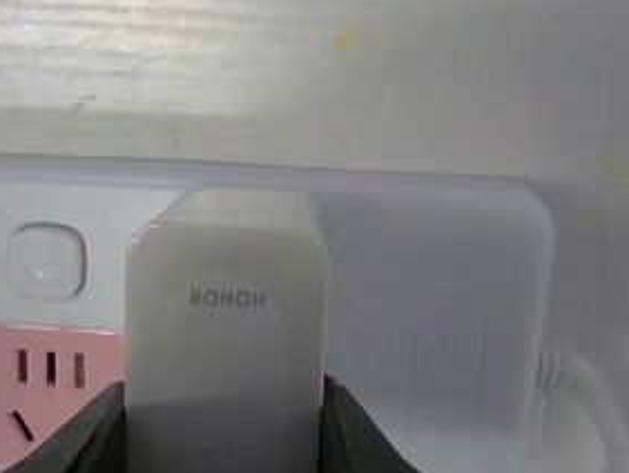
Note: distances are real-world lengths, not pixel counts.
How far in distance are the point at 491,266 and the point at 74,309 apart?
0.287ft

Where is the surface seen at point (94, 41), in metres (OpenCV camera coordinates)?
(-0.049, -0.043, 0.194)

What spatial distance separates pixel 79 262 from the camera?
176 millimetres

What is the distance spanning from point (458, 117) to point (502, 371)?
0.183 ft

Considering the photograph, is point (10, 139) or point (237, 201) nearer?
point (237, 201)

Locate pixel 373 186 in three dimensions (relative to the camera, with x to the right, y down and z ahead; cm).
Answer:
(1.2, -1.0, 18.6)

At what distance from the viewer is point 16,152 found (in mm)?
200

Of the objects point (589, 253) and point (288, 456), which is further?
point (589, 253)

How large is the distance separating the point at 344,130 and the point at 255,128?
20 mm

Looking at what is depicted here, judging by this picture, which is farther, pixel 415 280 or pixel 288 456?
pixel 415 280

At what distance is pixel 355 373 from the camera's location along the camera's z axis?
187 mm

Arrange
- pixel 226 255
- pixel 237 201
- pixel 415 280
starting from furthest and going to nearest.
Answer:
pixel 415 280 → pixel 237 201 → pixel 226 255

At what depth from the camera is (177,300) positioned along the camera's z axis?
0.124 metres

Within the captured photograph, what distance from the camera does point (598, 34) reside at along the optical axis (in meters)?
0.190

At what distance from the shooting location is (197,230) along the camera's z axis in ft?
0.406

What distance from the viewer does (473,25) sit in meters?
0.191

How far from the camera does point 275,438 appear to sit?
0.415 ft

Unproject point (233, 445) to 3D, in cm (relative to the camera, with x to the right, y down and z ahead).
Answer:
(-1.2, 3.1, 12.6)

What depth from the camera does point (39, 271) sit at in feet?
0.580

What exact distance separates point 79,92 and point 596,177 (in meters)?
0.116

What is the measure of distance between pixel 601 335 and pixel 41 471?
0.471 ft

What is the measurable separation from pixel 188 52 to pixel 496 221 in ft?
0.248

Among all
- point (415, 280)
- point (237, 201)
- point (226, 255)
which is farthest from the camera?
point (415, 280)
